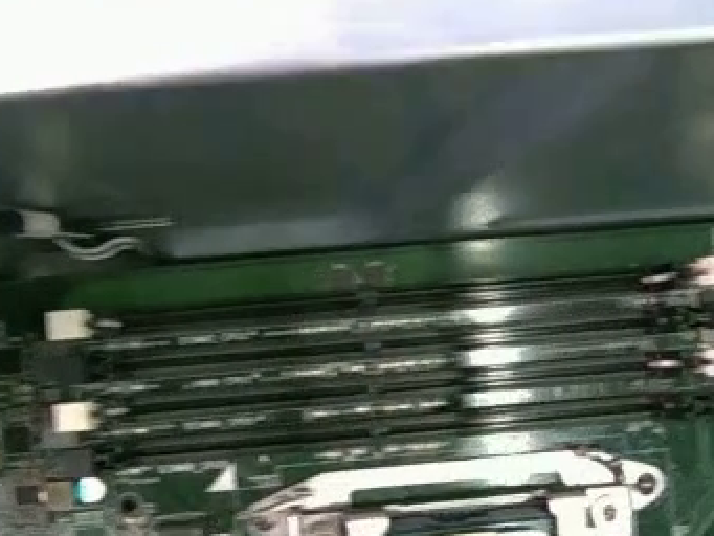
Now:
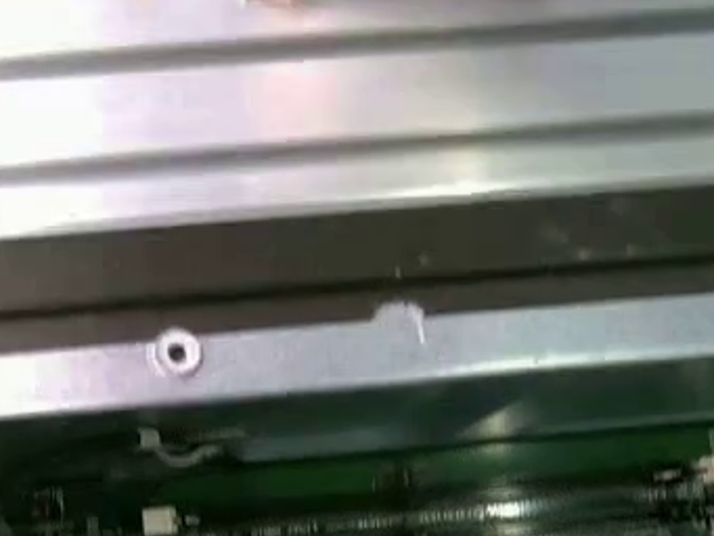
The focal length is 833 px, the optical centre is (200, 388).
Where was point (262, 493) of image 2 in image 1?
[193, 294]
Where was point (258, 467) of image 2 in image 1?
[189, 265]
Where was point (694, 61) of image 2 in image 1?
out of view
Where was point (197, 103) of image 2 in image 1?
out of view
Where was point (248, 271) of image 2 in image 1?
out of view
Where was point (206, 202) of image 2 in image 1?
out of view
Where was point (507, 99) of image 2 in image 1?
out of view
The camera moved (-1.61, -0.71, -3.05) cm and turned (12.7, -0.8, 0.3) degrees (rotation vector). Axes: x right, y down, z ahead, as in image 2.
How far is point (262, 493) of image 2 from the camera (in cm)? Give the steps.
Match in image 1: (193, 294)
Lens distortion: small
Corrected for the turn = (193, 294) rotated by (-12.7, 0.8, -0.3) degrees = (205, 479)
Shift in x = 205 − 262 = -57 px
Pixels from centre = 205 − 200 = 5 px
Depth = (focal length × move right − pixels from centre × move ahead) ÷ shift = (833 × (-1.61) − 5 × (-3.05)) ÷ (-57) = (-1341.13 − (-15.25)) ÷ (-57) = -1325.88 ÷ (-57) = 23.3 cm
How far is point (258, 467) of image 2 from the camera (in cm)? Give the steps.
Match in image 1: (189, 265)
Lens distortion: small
Corrected for the turn = (189, 265) rotated by (-12.7, 0.8, -0.3) degrees = (201, 451)
Shift in x = 201 − 258 = -57 px
Pixels from centre = 201 − 200 = 1 px
Depth = (focal length × move right − pixels from centre × move ahead) ÷ shift = (833 × (-1.61) − 1 × (-3.05)) ÷ (-57) = (-1341.13 − (-3.05)) ÷ (-57) = -1338.08 ÷ (-57) = 23.5 cm
